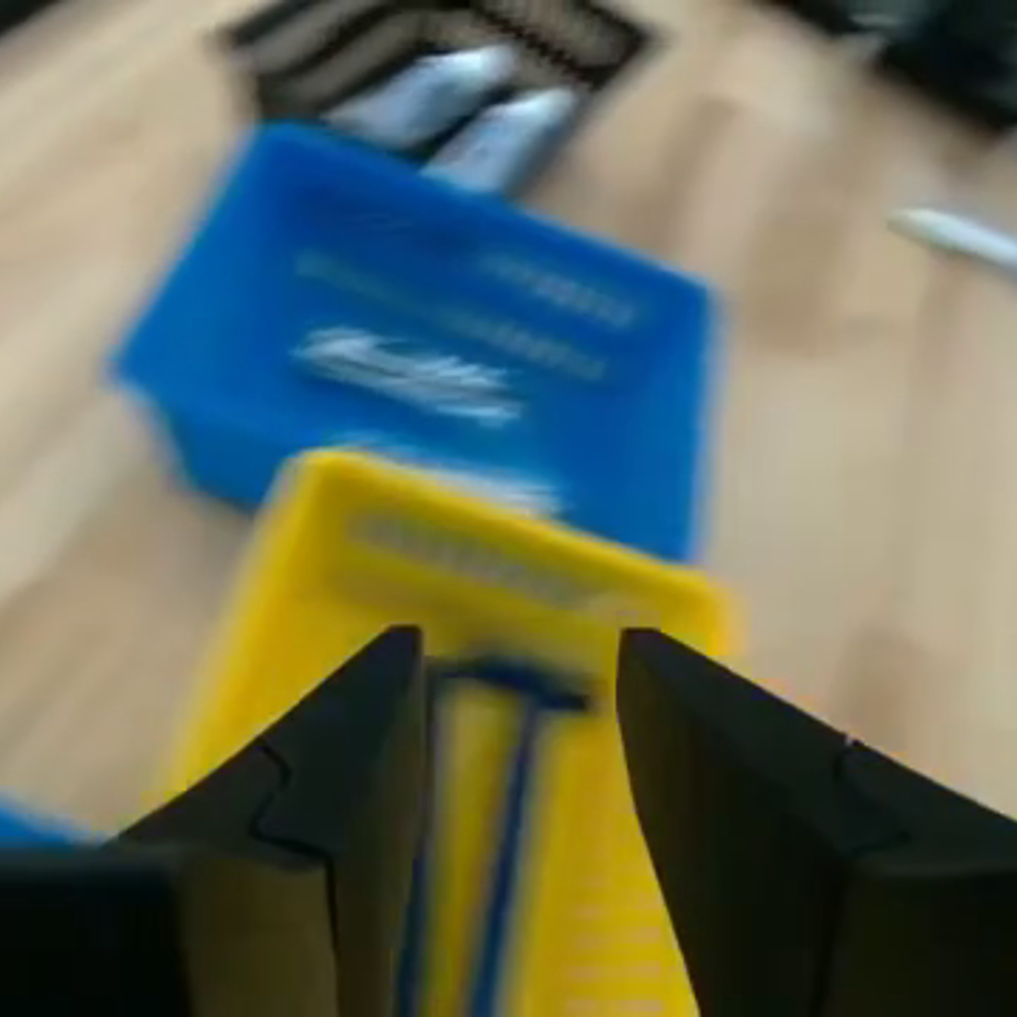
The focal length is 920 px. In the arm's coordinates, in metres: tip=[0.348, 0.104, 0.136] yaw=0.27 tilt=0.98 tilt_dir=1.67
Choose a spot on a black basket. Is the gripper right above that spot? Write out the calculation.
Black basket: at (312, 46)
Spot straight below the gripper: (345, 920)
Offset right in the picture ~ -0.040 m
Offset up in the picture ~ 0.292 m
Picture right, in the arm's axes = (cos(yaw), sin(yaw)) = (cos(0.27), sin(0.27)) = (0.964, 0.267)
Picture up, in the arm's axes = (-sin(yaw), cos(yaw)) = (-0.267, 0.964)
Move = offset right * picture right + offset up * picture up = -0.040 * (0.964, 0.267) + 0.292 * (-0.267, 0.964) = (-0.117, 0.271) m
Target = tip + move = (0.348, 0.104) + (-0.117, 0.271) = (0.231, 0.375) m
Length of the move = sqrt((-0.117)**2 + 0.271**2) = 0.295 m
Lined up (within 0.02 m)? 0.295 >= 0.02, so no
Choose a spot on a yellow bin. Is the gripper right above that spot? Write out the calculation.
Yellow bin: at (382, 552)
Spot straight below the gripper: (345, 920)
Offset right in the picture ~ -0.001 m
Offset up in the picture ~ 0.082 m
Picture right, in the arm's axes = (cos(yaw), sin(yaw)) = (cos(0.27), sin(0.27)) = (0.964, 0.267)
Picture up, in the arm's axes = (-sin(yaw), cos(yaw)) = (-0.267, 0.964)
Move = offset right * picture right + offset up * picture up = -0.001 * (0.964, 0.267) + 0.082 * (-0.267, 0.964) = (-0.023, 0.079) m
Target = tip + move = (0.348, 0.104) + (-0.023, 0.079) = (0.325, 0.183) m
Length of the move = sqrt((-0.023)**2 + 0.079**2) = 0.082 m
Lined up (within 0.02 m)? 0.082 >= 0.02, so no
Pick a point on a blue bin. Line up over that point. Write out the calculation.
Blue bin: at (343, 244)
Spot straight below the gripper: (345, 920)
Offset right in the picture ~ -0.019 m
Offset up in the picture ~ 0.200 m
Picture right, in the arm's axes = (cos(yaw), sin(yaw)) = (cos(0.27), sin(0.27)) = (0.964, 0.267)
Picture up, in the arm's axes = (-sin(yaw), cos(yaw)) = (-0.267, 0.964)
Move = offset right * picture right + offset up * picture up = -0.019 * (0.964, 0.267) + 0.200 * (-0.267, 0.964) = (-0.072, 0.188) m
Target = tip + move = (0.348, 0.104) + (-0.072, 0.188) = (0.276, 0.292) m
Length of the move = sqrt((-0.072)**2 + 0.188**2) = 0.201 m
Lined up before the move (within 0.02 m)? 0.201 >= 0.02, so no
